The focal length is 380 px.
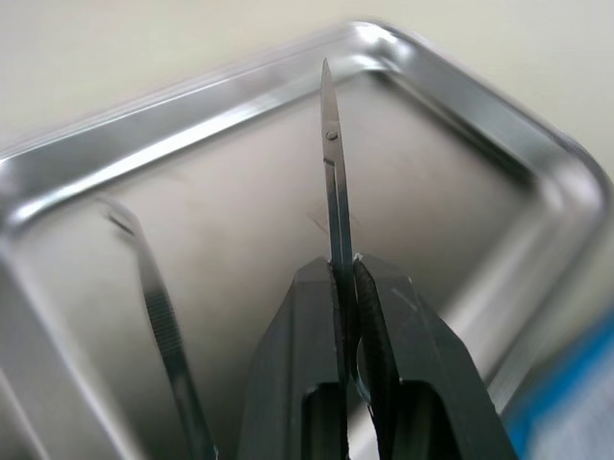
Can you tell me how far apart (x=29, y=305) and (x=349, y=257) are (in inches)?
5.27

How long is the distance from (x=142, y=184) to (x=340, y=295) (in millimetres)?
150

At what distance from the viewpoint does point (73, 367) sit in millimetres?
140

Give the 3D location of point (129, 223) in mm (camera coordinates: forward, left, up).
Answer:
(184, 87, 3)

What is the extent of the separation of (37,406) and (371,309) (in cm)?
12.6

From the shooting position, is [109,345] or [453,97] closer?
[109,345]

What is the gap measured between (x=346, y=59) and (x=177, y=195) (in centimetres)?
16.5

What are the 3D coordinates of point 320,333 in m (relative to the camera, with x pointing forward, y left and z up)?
(0.066, -0.002, -0.018)

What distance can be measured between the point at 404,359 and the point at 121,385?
122 mm

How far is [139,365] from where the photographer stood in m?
0.145

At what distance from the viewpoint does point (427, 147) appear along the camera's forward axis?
251mm

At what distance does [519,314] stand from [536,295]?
1.7 centimetres

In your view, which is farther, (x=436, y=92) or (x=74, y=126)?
(x=436, y=92)

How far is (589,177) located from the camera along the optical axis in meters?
0.230

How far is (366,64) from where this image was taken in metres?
0.287

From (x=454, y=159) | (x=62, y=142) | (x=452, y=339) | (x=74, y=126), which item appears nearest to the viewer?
(x=452, y=339)

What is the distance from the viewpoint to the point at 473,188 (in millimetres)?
233

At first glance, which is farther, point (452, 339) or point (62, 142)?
point (62, 142)

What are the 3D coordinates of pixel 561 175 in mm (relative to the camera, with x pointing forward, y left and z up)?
(236, -160, 34)

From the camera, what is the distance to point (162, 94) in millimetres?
221

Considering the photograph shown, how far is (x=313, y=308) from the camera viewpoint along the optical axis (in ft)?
0.235

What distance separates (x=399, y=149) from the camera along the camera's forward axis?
0.247 metres

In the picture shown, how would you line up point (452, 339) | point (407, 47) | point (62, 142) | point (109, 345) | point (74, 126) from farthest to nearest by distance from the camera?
point (407, 47) → point (74, 126) → point (62, 142) → point (109, 345) → point (452, 339)
